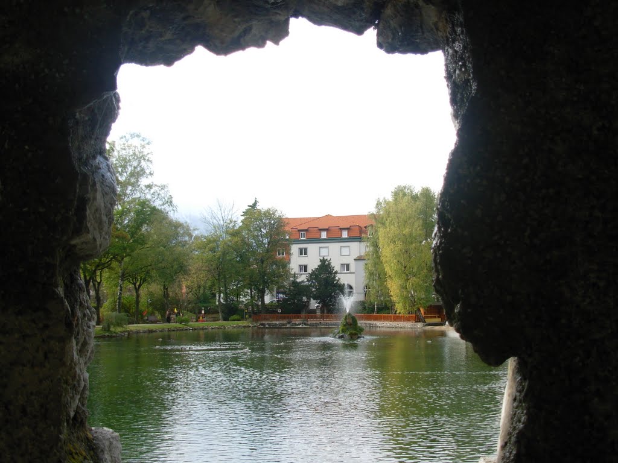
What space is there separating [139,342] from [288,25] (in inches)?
991

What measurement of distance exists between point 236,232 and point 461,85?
48373 mm

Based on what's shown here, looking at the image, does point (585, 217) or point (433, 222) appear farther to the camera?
point (433, 222)

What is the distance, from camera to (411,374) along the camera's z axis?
15.6 metres

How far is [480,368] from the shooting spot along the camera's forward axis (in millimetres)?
16328

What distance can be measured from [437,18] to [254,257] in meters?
47.5

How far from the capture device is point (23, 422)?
12.1 ft

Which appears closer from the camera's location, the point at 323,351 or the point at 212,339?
the point at 323,351

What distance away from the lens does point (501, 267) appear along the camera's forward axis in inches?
148

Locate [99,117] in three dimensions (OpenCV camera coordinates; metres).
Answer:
(-1.79, -0.98, 4.73)

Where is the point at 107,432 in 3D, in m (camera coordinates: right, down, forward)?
(-1.77, 1.77, 4.86)

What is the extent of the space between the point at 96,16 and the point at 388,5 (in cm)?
241

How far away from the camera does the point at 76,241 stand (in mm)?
4191

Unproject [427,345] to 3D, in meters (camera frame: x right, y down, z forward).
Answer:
(5.18, 5.00, 24.12)

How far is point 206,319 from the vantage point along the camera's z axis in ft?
178

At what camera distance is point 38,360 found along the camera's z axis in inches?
148

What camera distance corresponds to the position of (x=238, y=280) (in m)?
51.4

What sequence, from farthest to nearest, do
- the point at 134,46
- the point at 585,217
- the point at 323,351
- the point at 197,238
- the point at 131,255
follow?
the point at 197,238, the point at 131,255, the point at 323,351, the point at 134,46, the point at 585,217

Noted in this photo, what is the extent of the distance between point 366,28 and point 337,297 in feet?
162

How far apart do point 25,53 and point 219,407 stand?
900 centimetres

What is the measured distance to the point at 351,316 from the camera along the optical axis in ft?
103

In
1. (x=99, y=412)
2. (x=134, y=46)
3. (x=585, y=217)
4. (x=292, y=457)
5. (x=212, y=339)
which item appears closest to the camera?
(x=585, y=217)

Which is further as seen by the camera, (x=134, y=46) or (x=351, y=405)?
(x=351, y=405)
